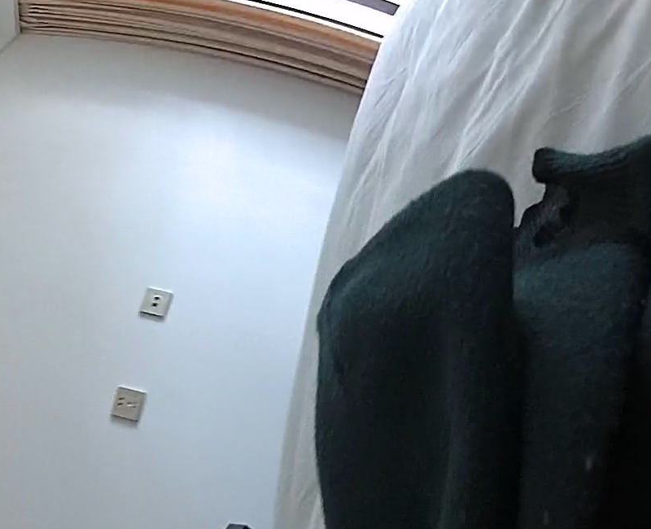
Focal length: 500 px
Is the spot at x=591, y=121 further away from the camera than the spot at x=290, y=439?
Options: No | Yes
No
What depth would a depth sensor at the camera report for the spot at x=208, y=128?
Options: 4.4 feet | 6.6 feet | 9.9 feet
6.6 feet
Is the spot at x=226, y=236 less than 3 feet from the camera?
Options: No | Yes
No
Guess how far the spot at x=219, y=242 is from the lens.
Options: 5.6 feet | 8.2 feet
5.6 feet
The spot at x=67, y=418 or the spot at x=290, y=510, farther from camera?
Options: the spot at x=67, y=418 | the spot at x=290, y=510
the spot at x=67, y=418
The spot at x=208, y=128 to the spot at x=226, y=236, how far?
Options: 3.2 feet | 5.5 feet | 1.9 feet
1.9 feet
